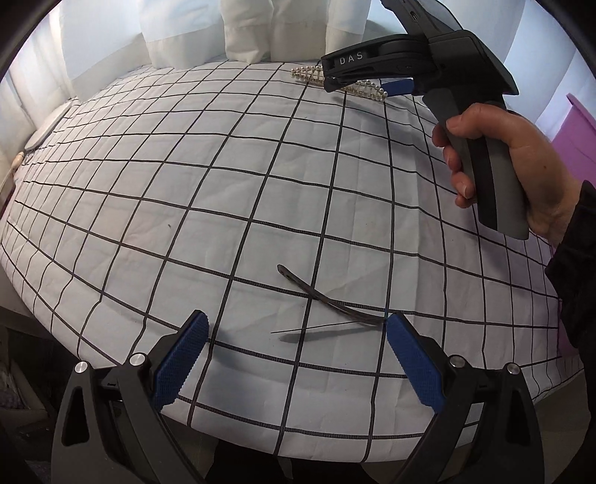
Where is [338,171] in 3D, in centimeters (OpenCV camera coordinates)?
(3.2, -5.9, 16.8)

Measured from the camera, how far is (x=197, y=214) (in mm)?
146

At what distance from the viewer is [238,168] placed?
16.3 cm

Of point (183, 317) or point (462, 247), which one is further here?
point (462, 247)

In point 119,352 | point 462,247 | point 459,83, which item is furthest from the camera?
point 462,247

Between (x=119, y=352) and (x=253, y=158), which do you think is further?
(x=253, y=158)

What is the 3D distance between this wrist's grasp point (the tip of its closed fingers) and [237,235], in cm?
5.8

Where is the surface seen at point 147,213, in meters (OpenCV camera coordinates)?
(-0.112, -0.026, 0.144)

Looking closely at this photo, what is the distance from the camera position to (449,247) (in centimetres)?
15.1

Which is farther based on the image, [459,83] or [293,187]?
[293,187]

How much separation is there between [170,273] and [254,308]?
2.35 inches

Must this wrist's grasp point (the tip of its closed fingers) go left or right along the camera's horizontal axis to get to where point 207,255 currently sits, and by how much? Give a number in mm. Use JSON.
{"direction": "left", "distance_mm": 56}

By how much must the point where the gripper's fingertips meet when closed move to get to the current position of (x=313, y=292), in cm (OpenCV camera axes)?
(0.9, -0.9, 0.1)

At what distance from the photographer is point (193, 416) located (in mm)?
93

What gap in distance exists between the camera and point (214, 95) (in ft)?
0.682

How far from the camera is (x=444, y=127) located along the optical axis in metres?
0.113

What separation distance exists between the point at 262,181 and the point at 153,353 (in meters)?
0.131

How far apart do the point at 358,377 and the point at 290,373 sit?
0.129ft

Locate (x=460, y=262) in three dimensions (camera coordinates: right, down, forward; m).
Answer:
(0.129, 0.012, 0.147)

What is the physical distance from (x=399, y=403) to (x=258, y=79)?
1.130ft

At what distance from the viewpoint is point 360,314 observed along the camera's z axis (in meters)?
0.128

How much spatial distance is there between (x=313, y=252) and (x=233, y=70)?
0.286m

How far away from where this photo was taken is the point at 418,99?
0.235 meters

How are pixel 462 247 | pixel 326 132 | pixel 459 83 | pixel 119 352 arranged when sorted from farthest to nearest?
pixel 326 132, pixel 462 247, pixel 119 352, pixel 459 83

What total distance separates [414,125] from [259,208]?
0.204m

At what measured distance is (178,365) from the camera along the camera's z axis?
7.4cm

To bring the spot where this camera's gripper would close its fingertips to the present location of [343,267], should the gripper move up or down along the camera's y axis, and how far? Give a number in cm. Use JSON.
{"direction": "up", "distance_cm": 2.2}
